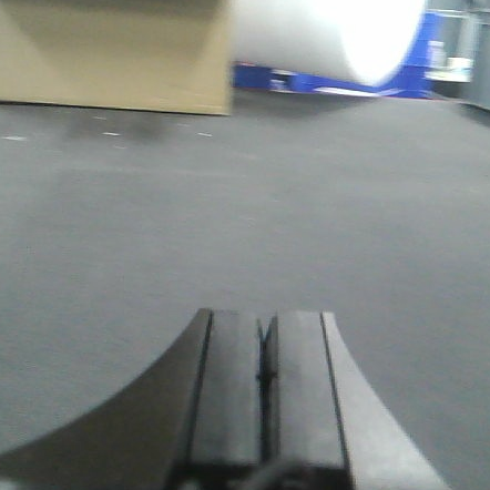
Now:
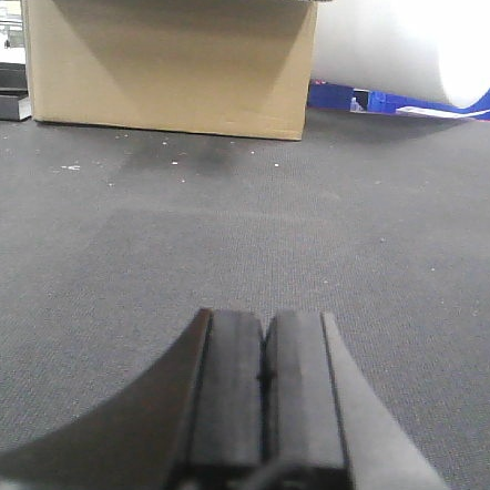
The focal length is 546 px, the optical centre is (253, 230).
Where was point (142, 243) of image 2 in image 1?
[88, 198]
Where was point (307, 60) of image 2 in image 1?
[230, 42]
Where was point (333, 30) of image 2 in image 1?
[251, 17]
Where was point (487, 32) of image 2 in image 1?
[390, 17]
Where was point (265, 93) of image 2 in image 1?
[193, 72]
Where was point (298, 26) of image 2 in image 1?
[220, 10]
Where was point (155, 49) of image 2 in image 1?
[87, 31]
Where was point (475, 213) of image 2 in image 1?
[374, 170]
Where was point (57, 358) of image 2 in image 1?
[27, 277]
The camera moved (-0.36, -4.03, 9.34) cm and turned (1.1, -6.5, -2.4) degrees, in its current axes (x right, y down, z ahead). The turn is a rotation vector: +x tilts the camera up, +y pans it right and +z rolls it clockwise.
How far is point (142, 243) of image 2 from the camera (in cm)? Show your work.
In image 1: (88, 198)
Lens distortion: small
Without the rotation = (88, 198) rotated by (-1.1, 6.5, 2.4) degrees = (155, 204)
Shift in y = 204 − 243 = -39 px
Pixels from centre = 204 − 230 = -26 px
Depth = (focal length × move down − pixels from centre × move ahead) / shift = (546 × (-4.03) − (-26) × 9.34) / (-39) = (-2200.38 − (-242.84)) / (-39) = -1957.54 / (-39) = 50.2 cm
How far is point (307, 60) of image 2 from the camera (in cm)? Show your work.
In image 1: (230, 42)
Lens distortion: small
Without the rotation = (230, 42) rotated by (-1.1, 6.5, 2.4) degrees = (300, 54)
Shift in x = 300 − 307 = -7 px, too small to triangulate
Estimated depth ≈ 90.0 cm
